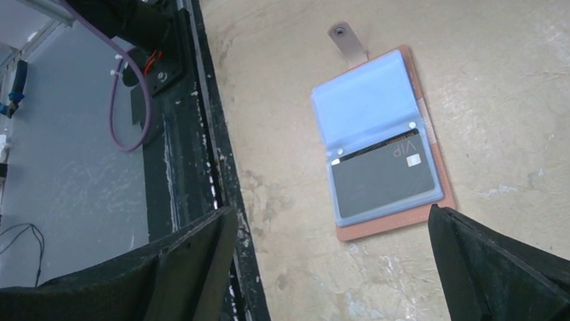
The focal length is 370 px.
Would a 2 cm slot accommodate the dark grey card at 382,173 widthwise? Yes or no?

No.

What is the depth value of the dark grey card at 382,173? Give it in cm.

31.2 cm.

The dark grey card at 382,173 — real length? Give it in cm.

8.5 cm.

